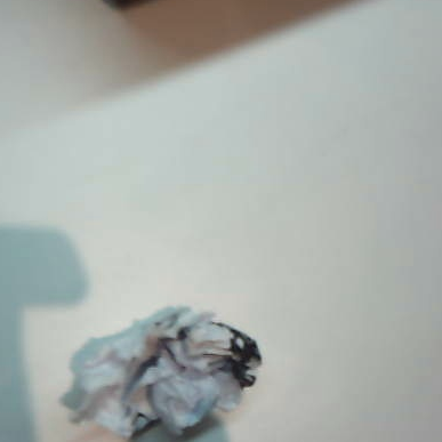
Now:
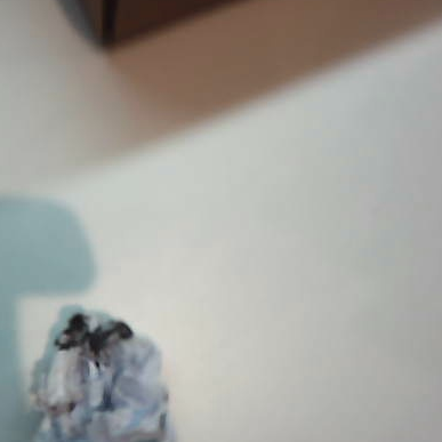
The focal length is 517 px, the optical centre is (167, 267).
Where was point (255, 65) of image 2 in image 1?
[240, 18]
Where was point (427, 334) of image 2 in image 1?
[386, 233]
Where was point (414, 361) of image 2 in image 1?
[375, 255]
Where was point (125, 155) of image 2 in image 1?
[137, 89]
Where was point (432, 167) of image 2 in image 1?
[388, 99]
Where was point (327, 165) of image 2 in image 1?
[300, 97]
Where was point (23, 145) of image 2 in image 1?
[57, 81]
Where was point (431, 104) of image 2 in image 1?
[387, 49]
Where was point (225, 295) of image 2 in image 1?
[219, 199]
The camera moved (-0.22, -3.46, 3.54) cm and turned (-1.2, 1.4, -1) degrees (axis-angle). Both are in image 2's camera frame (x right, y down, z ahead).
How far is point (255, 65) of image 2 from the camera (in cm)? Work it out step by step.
Same point in image 1: (240, 18)
Lens distortion: small
Without the rotation = (240, 18) rotated by (1.2, -1.4, 1) degrees = (232, 7)
Shift in y = 7 - 65 = -58 px
Pixels from centre = 7 - 267 = -260 px
Depth = (focal length * move down - pixels from centre * move ahead) / shift = (517 * (-3.46) - (-260) * 3.54) / (-58) = (-1788.82 - (-920.4)) / (-58) = -868.42 / (-58) = 15.0 cm
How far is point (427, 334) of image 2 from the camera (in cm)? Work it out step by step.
Same point in image 1: (386, 233)
Lens distortion: small
Without the rotation = (386, 233) rotated by (1.2, -1.4, 1) degrees = (372, 226)
Shift in y = 226 - 334 = -108 px
Pixels from centre = 226 - 267 = -41 px
Depth = (focal length * move down - pixels from centre * move ahead) / shift = (517 * (-3.46) - (-41) * 3.54) / (-108) = (-1788.82 - (-145.14)) / (-108) = -1643.68 / (-108) = 15.2 cm
